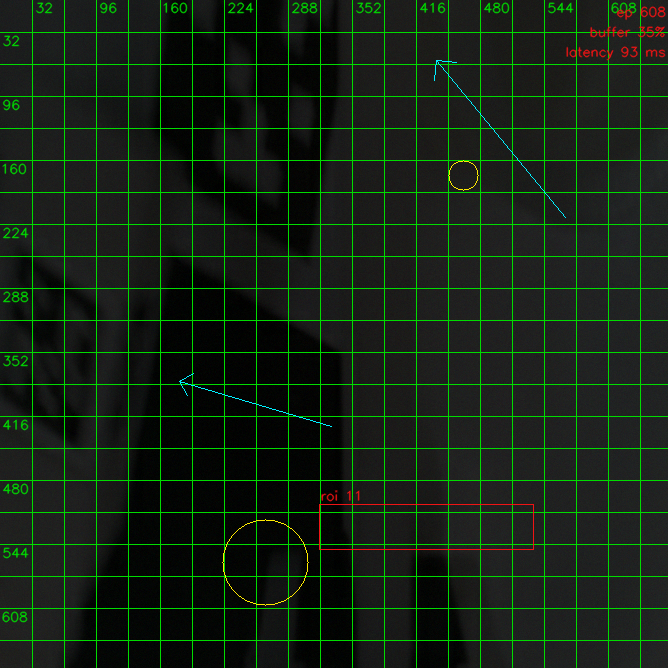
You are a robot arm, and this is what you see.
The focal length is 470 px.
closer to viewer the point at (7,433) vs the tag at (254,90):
The point at (7,433).
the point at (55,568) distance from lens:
112 mm.
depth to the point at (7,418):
108 mm.
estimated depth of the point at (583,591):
141 mm.
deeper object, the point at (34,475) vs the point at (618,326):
The point at (618,326).
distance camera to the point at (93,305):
107 mm.
